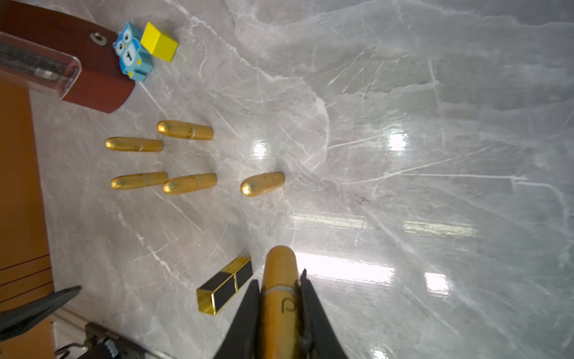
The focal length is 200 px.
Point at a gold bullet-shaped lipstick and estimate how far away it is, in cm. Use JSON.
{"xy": [280, 292], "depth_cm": 8.2}
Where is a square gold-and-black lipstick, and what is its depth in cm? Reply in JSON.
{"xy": [224, 289], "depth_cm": 21.9}
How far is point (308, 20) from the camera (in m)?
0.22
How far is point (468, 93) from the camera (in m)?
0.17
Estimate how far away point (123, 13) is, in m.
0.34
